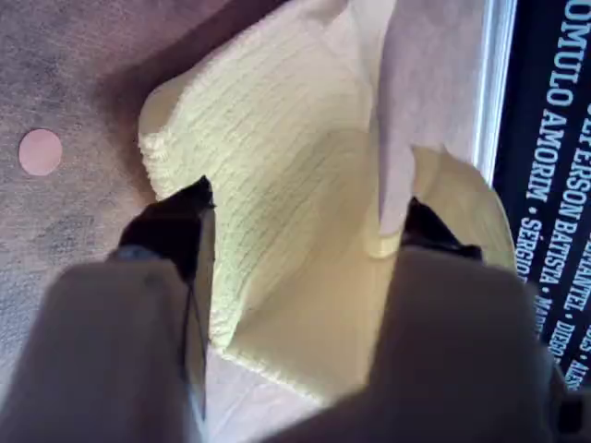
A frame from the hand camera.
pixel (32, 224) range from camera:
12 cm.
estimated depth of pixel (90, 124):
13 cm.
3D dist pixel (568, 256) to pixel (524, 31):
35 cm.
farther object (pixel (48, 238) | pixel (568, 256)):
Pixel (568, 256).
